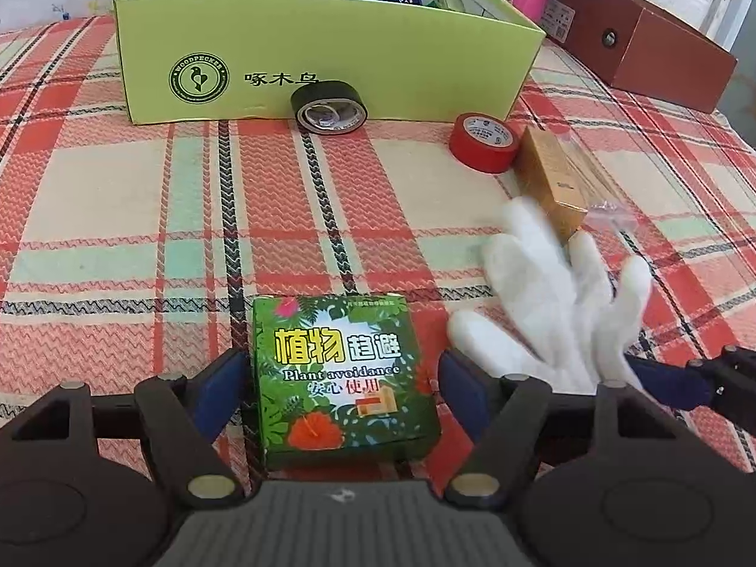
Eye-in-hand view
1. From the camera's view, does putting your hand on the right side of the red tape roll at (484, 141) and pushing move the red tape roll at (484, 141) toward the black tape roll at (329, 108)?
yes
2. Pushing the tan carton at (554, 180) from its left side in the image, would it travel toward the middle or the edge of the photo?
the edge
